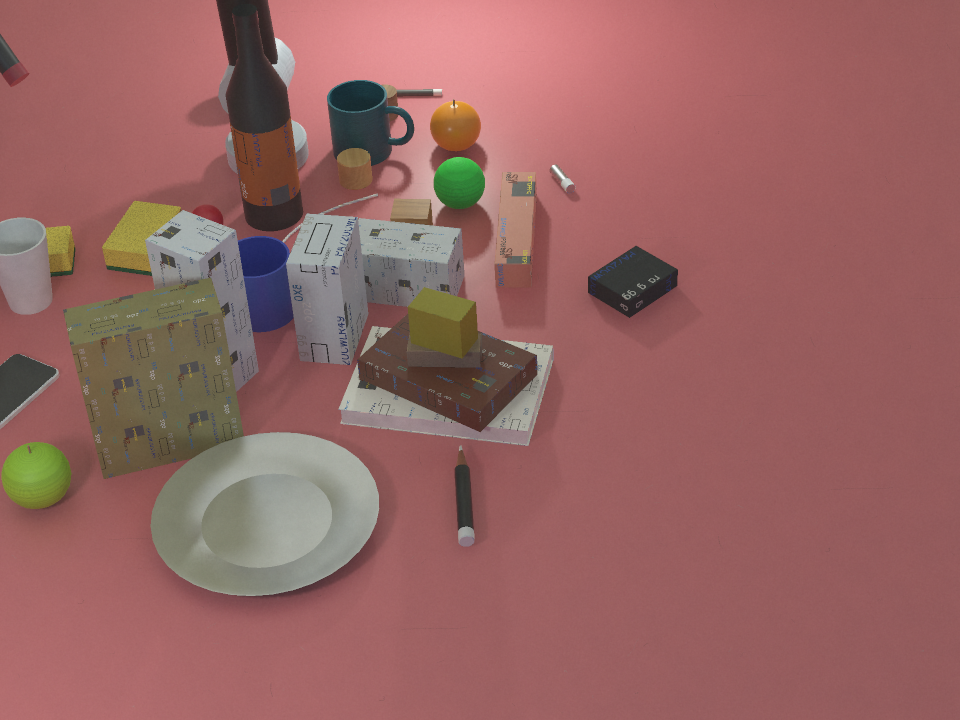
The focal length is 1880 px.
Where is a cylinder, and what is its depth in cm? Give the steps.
Position in the image: (354, 168)
Edges: (352, 148), (356, 189)
Size in pixels = sqrt((356 - 352)**2 + (189 - 148)**2) = 41 px
True size ~ 5.4 cm
Depth = focal length * true size / size in pixels = 1880 * 5.4 / 41 = 247.6 cm
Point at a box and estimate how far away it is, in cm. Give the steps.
Position in the image: (632, 281)
Edges: (602, 301), (662, 261)
Size in pixels = sqrt((662 - 602)**2 + (301 - 261)**2) = 72 px
True size ~ 9.1 cm
Depth = focal length * true size / size in pixels = 1880 * 9.1 / 72 = 237.6 cm
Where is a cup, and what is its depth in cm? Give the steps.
Position in the image: (25, 265)
Edges: (19, 218), (28, 314)
Size in pixels = sqrt((28 - 19)**2 + (314 - 218)**2) = 96 px
True size ~ 11.7 cm
Depth = focal length * true size / size in pixels = 1880 * 11.7 / 96 = 229.1 cm
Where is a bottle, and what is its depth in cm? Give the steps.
Position in the image: (262, 132)
Edges: (230, 121), (289, 113)
Size in pixels = sqrt((289 - 230)**2 + (121 - 113)**2) = 60 px
True size ~ 7.4 cm
Depth = focal length * true size / size in pixels = 1880 * 7.4 / 60 = 231.9 cm
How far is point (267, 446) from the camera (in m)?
2.084
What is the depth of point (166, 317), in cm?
197.7
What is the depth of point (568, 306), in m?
2.267
